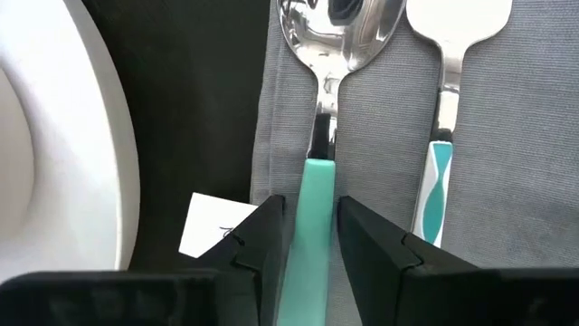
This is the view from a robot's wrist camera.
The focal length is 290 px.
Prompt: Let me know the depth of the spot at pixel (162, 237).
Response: It's roughly 5.8 inches from the lens.

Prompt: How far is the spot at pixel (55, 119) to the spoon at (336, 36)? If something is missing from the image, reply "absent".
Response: 5.4 inches

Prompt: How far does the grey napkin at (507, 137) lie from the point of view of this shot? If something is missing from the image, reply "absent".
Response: Its depth is about 3.6 inches.

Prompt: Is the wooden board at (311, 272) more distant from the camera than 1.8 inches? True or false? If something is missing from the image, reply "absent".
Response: absent

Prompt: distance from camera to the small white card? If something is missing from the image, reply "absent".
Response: 4.6 inches or so.

